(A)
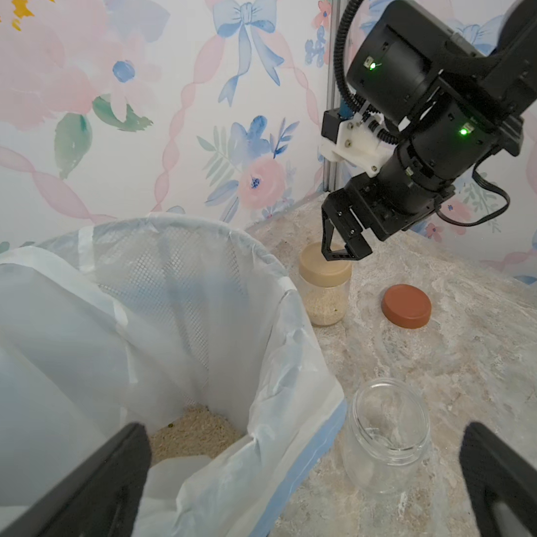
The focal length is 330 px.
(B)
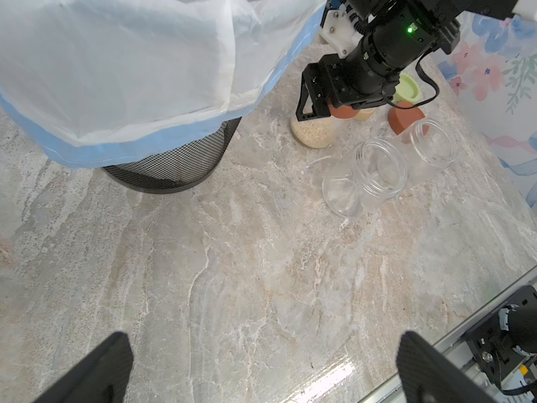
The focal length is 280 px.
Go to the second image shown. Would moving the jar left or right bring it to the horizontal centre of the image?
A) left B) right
A) left
